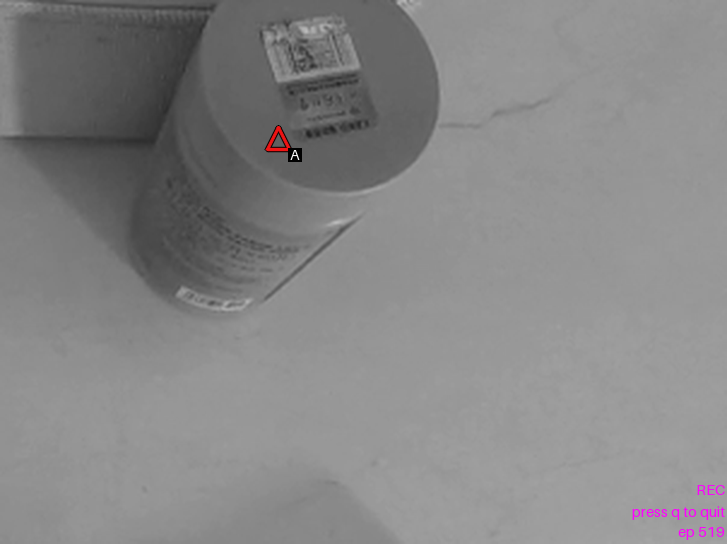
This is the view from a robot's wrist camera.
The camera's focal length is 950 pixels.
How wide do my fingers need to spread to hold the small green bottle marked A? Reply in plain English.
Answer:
Around 44 mm, I'd say.
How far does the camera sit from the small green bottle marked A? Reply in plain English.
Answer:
173 mm or so.
